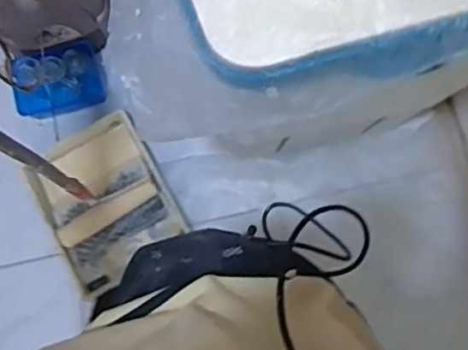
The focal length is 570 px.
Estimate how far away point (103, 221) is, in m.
1.33
